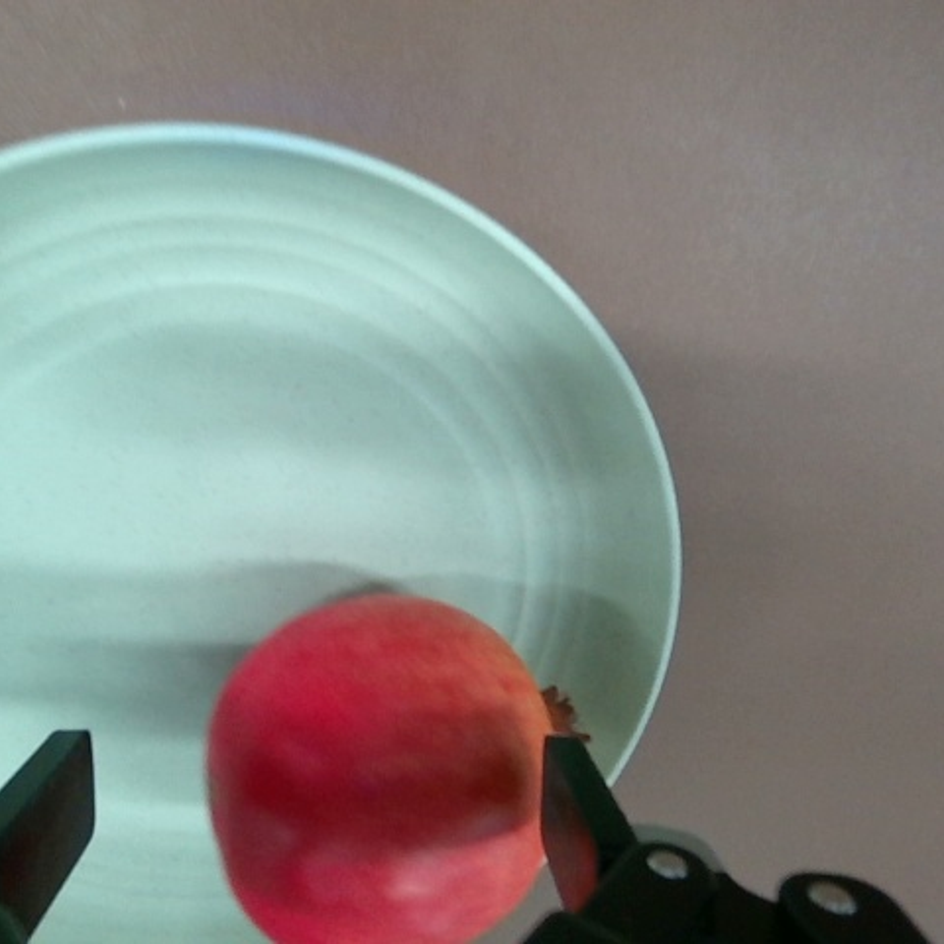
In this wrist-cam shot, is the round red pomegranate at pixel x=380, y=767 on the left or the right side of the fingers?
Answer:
My answer: right.
